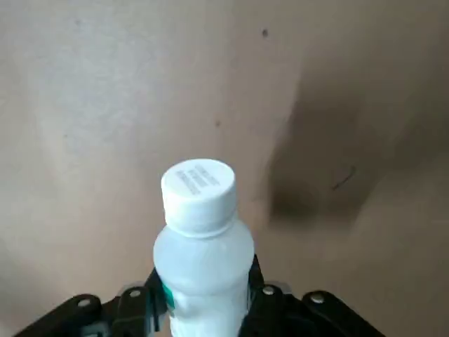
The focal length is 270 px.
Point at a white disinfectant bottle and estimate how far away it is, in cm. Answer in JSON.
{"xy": [203, 250], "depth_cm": 10.2}
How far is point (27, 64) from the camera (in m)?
0.17
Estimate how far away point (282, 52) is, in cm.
13.5
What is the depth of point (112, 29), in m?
0.15
